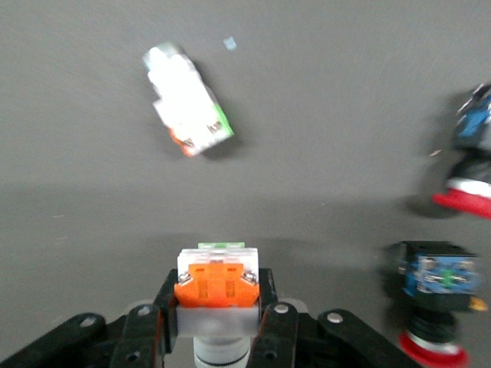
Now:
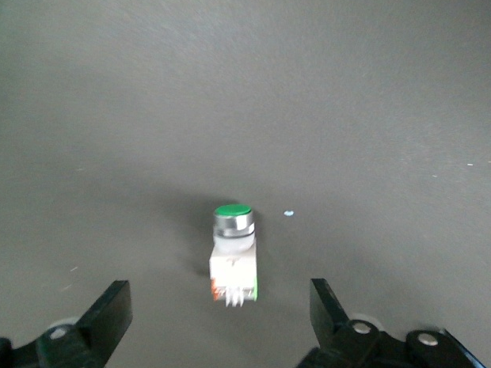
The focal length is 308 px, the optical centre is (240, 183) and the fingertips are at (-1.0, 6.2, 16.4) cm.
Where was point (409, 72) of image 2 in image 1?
out of view
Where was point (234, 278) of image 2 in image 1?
[192, 121]
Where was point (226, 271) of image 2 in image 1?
[177, 112]
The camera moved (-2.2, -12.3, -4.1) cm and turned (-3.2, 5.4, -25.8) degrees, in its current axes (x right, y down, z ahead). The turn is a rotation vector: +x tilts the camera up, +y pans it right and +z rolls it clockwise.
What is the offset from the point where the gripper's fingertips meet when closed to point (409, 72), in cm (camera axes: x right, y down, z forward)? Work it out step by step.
Match in image 1: out of view, so can't triangulate
Depth ~ 20.9 cm
Right of the camera ~ 11.6 cm
Down from the camera ~ -7.7 cm
From the fingertips = (right, down, depth) - fingertips = (11.6, -7.7, 20.9) - (-1.0, 6.2, 16.4) = (12.6, -13.9, 4.5) cm
If I closed now, would that point be between the fingertips? no
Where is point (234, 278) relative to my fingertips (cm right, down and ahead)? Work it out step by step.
Match in image 1: (192, 121)
Lens distortion: small
With the camera's turn undone = (192, 121) rotated by (3.2, -5.4, 25.8) degrees = (199, 81)
Shift in y = 81 - 278 = -197 px
Pixels from centre = 81 - 183 = -102 px
Depth = (focal length * move down - pixels from centre * move ahead) / shift = (308 * (-12.3) - (-102) * (-4.1)) / (-197) = (-3788.4 - 418.2) / (-197) = -4206.6 / (-197) = 21.4 cm
Right of the camera = (x - centre x) * depth / focal length = (234 - 240) * 21.4 / 308 = -0.4 cm
Down from the camera = (y - centre y) * depth / focal length = (278 - 183) * 21.4 / 308 = 6.6 cm
From the fingertips = (right, down, depth) - fingertips = (-0.4, 6.6, 21.4) - (-1.0, 6.2, 16.4) = (0.6, 0.4, 5.0) cm
If I closed now, would that point be between the fingertips? no
